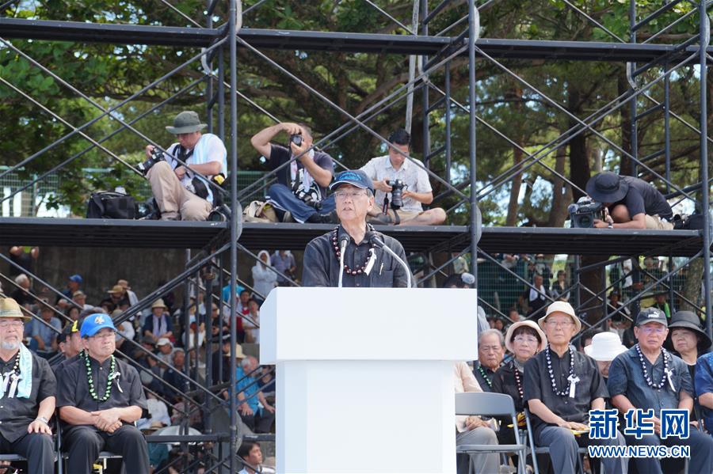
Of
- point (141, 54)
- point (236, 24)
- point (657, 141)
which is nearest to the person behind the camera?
point (236, 24)

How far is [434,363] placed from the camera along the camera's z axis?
10.0 meters

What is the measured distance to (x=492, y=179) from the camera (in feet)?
113

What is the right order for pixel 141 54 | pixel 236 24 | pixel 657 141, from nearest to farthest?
pixel 236 24 → pixel 141 54 → pixel 657 141

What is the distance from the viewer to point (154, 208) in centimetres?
1987

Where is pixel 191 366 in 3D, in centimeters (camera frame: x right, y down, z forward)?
(-206, 162, 2939)

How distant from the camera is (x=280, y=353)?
9711 millimetres

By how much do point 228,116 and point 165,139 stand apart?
295 cm

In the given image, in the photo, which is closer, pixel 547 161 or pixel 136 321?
pixel 136 321

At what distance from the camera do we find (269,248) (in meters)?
22.3

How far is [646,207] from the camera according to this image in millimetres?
21906

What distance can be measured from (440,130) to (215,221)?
14394 millimetres

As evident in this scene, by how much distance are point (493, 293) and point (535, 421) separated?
17.5 m

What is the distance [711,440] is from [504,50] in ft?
19.3

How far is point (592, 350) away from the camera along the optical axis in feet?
64.7

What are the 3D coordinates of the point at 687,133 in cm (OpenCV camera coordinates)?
(465, -146, 3316)

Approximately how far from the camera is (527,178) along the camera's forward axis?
39250mm

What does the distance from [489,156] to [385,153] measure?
195 centimetres

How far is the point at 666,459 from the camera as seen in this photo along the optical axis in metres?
17.1

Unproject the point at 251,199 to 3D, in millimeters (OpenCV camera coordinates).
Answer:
(-1467, -520, 32969)

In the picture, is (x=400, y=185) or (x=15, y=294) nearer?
(x=400, y=185)

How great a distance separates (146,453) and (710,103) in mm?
15558

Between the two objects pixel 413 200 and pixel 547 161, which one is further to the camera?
pixel 547 161
